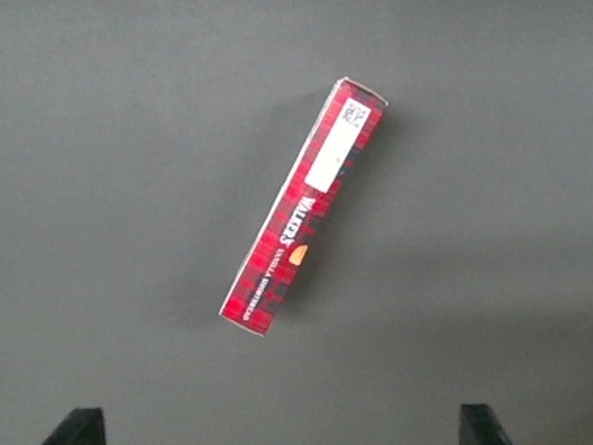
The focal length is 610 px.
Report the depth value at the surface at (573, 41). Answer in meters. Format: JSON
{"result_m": 0.531}
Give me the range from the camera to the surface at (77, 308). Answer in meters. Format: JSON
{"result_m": 0.585}
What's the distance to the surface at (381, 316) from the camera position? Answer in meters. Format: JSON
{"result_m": 0.579}
